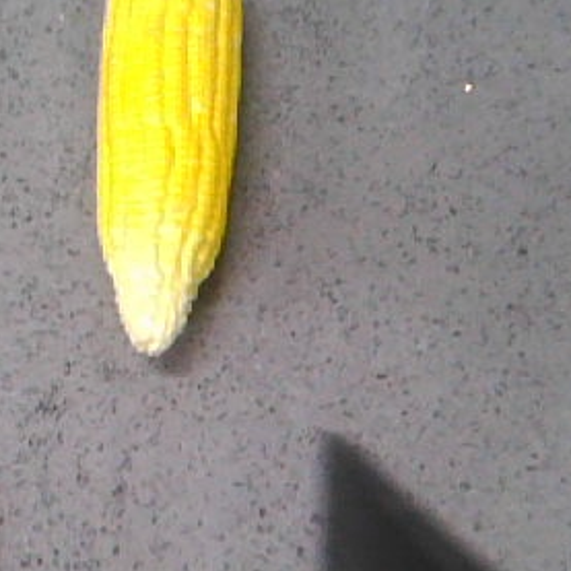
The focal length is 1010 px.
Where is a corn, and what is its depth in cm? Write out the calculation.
Location: (170, 93)
Edges: (97, 134), (235, 142)
Apparent size = √((235 - 97)² + (142 - 134)²) = 138 px
Physical size ≈ 4.6 cm
Depth = focal length · physical size / apparent size = 1010 · 4.6 / 138 = 33.7 cm
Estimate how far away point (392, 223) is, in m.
0.356
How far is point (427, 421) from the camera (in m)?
0.310
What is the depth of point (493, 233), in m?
0.353
